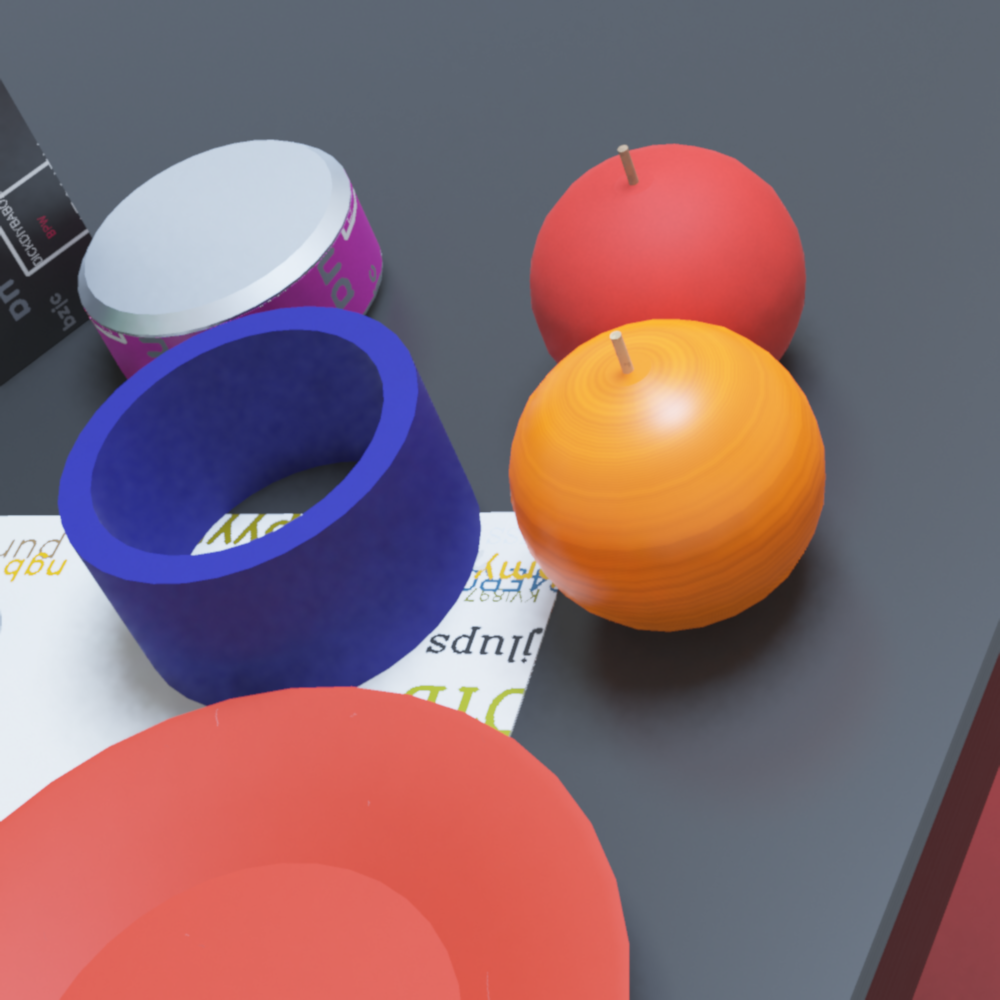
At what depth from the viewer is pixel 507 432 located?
0.530 metres

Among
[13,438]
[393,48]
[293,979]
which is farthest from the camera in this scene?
[393,48]

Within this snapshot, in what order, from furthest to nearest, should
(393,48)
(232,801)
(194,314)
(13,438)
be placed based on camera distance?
1. (393,48)
2. (13,438)
3. (194,314)
4. (232,801)

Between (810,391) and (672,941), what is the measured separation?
15.8 centimetres

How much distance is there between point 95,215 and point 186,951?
311 millimetres

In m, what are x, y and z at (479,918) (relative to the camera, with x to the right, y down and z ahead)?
(-0.004, 0.086, 0.414)

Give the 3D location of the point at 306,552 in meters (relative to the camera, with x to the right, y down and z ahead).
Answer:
(-0.043, 0.012, 0.453)

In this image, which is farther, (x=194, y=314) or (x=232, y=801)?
(x=194, y=314)

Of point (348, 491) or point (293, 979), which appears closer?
point (293, 979)

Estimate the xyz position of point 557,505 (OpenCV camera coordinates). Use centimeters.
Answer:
(1.2, 0.1, 42.9)

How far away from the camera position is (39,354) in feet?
2.041

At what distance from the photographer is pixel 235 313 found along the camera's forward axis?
1.809ft

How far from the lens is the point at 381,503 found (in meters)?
0.460

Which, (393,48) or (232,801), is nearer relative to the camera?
(232,801)

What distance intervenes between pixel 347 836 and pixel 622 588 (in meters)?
0.082

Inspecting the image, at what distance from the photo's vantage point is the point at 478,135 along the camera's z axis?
633 mm

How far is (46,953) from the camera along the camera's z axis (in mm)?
445

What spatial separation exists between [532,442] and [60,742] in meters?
0.151

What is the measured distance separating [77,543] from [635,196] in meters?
0.155

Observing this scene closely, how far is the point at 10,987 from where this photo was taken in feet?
1.444

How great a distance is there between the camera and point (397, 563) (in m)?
0.470

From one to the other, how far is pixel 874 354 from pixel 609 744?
0.130m

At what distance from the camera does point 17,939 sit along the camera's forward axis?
1.464 ft
